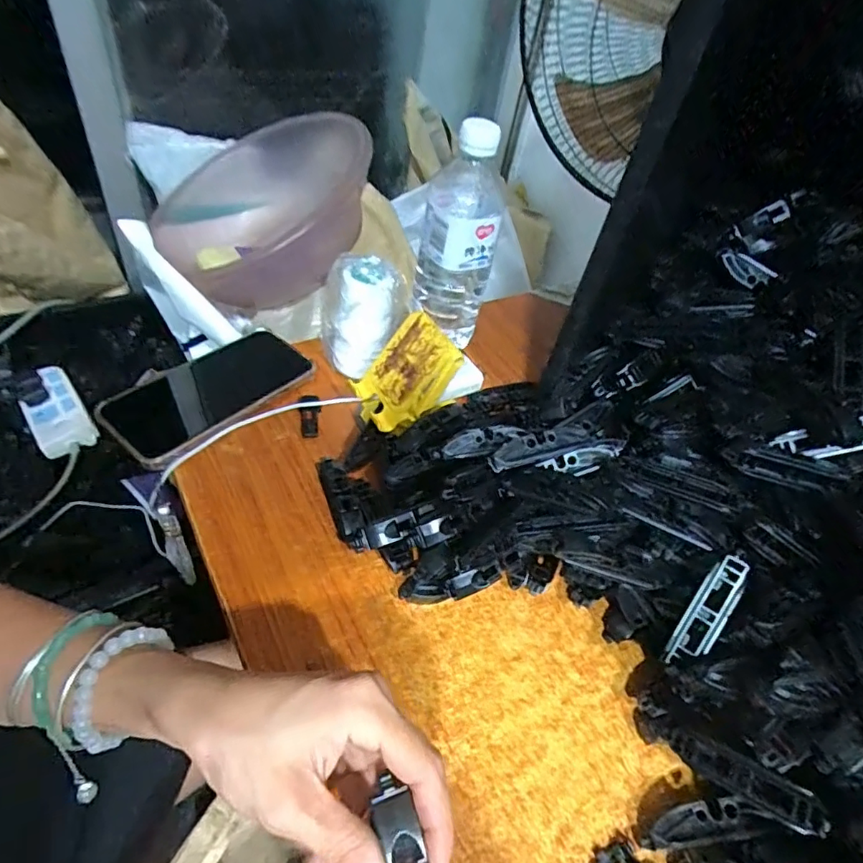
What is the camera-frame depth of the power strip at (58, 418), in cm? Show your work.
Edges: (38, 369), (81, 447)
Actual size across the view ≈ 13.5 cm
Size in pixels = √((81 - 38)² + (447 - 369)²) = 89 px
Focal length ≈ 530 px
Depth = focal length × actual size / size in pixels = 530 × 13.5 / 89 = 80.4 cm
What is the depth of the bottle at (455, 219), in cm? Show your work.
Edges: (486, 118), (446, 335)
Actual size across the view ≈ 20.6 cm
Size in pixels = √((486 - 446)² + (335 - 118)²) = 221 px
Depth = focal length × actual size / size in pixels = 530 × 20.6 / 221 = 49.4 cm
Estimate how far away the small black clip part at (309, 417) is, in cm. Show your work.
Edges: (309, 395), (309, 438)
Actual size across the view ≈ 3.8 cm
Size in pixels = 438 - 395 = 43 px
Depth = focal length × actual size / size in pixels = 530 × 3.8 / 43 = 46.8 cm
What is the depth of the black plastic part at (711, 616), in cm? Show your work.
Edges: (735, 556), (671, 663)
Actual size across the view ≈ 7.5 cm
Size in pixels = √((735 - 671)² + (663 - 556)²) = 125 px
Depth = focal length × actual size / size in pixels = 530 × 7.5 / 125 = 31.8 cm
